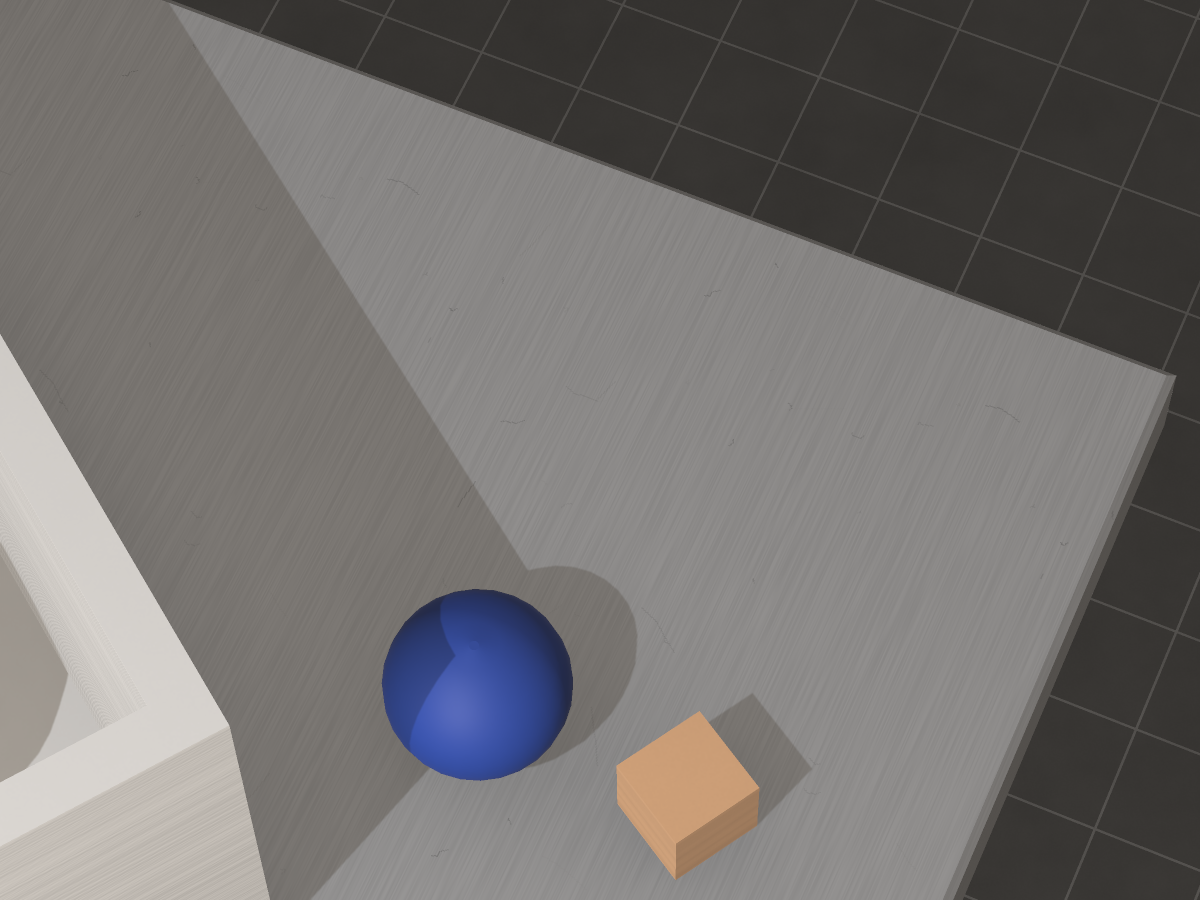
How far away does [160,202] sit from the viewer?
3.315 ft

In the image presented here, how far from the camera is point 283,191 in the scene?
1011 mm

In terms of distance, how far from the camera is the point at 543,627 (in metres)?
0.921

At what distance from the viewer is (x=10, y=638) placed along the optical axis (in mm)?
955

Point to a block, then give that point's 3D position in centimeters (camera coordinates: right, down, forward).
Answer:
(687, 795), at (1.9, 7.6, 91.5)

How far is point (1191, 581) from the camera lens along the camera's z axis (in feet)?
6.487

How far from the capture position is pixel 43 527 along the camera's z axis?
840 millimetres

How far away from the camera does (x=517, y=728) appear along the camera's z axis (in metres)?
0.911

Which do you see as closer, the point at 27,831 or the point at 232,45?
the point at 27,831

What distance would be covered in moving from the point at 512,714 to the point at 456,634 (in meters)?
0.021

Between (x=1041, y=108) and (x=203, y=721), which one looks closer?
(x=203, y=721)

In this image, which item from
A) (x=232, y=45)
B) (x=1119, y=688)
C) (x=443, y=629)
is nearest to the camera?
(x=443, y=629)

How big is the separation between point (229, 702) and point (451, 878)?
0.221 ft

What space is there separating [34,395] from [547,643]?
0.135m

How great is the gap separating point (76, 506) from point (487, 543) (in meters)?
0.151

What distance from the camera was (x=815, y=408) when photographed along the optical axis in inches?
38.70

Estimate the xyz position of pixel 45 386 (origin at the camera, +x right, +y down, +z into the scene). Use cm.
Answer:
(-13.2, -1.5, 98.8)

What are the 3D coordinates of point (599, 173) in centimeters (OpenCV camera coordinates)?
(0.0, -6.8, 101.3)
